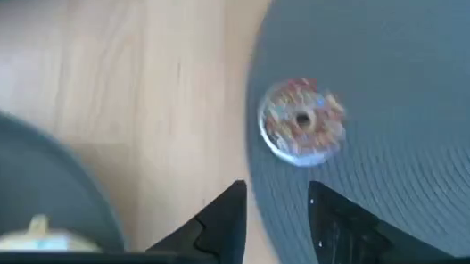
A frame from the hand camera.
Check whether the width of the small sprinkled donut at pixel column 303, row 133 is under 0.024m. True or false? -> false
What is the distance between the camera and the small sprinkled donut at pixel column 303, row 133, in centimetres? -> 16.9cm
